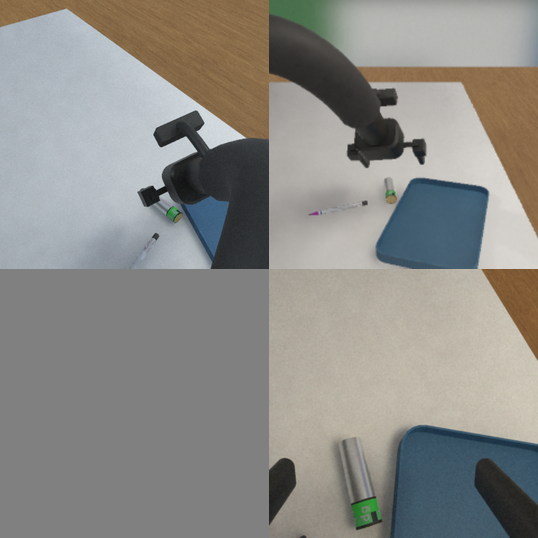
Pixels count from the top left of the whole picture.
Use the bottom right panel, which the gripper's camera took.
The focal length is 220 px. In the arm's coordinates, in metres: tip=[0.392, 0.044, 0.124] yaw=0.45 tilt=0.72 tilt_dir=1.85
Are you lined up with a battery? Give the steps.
Battery: pixel (359, 483)
Spot straight below the gripper: (372, 489)
Offset right in the image ~ -0.012 m
Offset up in the image ~ 0.003 m
Image right, in the arm's axes = (cos(yaw), sin(yaw)) = (cos(0.45), sin(0.45)) = (0.900, 0.435)
Image up, in the arm's axes = (-sin(yaw), cos(yaw)) = (-0.435, 0.900)
Move = offset right * image right + offset up * image up = -0.012 * (0.900, 0.435) + 0.003 * (-0.435, 0.900) = (-0.012, -0.003) m
Goal = tip + move = (0.392, 0.044) + (-0.012, -0.003) = (0.380, 0.041) m
Length of the move = sqrt((-0.012)**2 + (-0.003)**2) = 0.012 m
Lined up (within 0.02 m)? 0.012 < 0.02, so yes
